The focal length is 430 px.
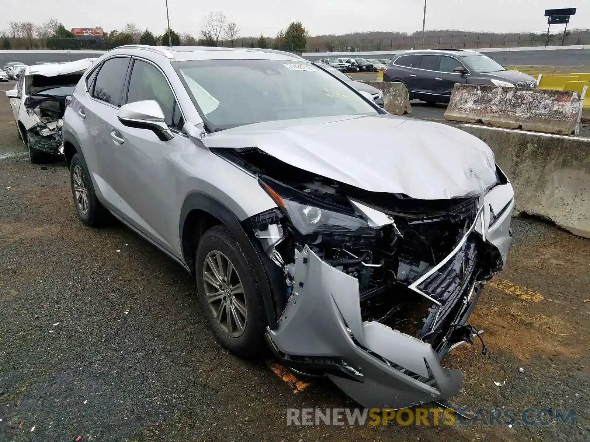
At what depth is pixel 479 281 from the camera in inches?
108

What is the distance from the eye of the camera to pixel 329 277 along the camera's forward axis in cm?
195

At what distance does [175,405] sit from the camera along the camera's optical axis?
2391 mm

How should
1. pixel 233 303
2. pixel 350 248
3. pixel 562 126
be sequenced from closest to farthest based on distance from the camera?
pixel 350 248 < pixel 233 303 < pixel 562 126

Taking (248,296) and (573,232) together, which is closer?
(248,296)

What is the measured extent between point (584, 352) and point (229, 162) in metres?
2.58

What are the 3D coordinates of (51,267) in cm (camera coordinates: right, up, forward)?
(-224, -43, 400)

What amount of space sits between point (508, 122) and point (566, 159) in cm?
442

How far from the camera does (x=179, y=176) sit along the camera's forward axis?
9.22 feet

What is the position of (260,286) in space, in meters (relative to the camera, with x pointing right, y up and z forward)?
(-0.18, -0.34, 2.28)

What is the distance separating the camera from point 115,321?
10.4 feet

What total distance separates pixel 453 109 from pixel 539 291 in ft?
24.3

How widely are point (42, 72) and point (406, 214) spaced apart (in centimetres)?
813

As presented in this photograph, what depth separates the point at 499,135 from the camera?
524cm

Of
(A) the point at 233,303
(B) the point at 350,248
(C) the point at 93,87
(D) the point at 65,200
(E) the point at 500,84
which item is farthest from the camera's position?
(E) the point at 500,84

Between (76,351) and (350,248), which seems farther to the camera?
(76,351)

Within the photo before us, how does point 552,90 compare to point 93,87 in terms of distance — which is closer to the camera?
point 93,87

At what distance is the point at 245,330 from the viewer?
250cm

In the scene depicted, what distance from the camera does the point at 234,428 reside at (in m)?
2.24

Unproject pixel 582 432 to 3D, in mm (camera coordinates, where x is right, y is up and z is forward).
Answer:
(1474, -1083, 2227)

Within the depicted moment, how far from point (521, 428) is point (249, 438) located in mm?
1407

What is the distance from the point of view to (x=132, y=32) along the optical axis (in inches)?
2350

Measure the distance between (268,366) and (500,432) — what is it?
1.32 metres
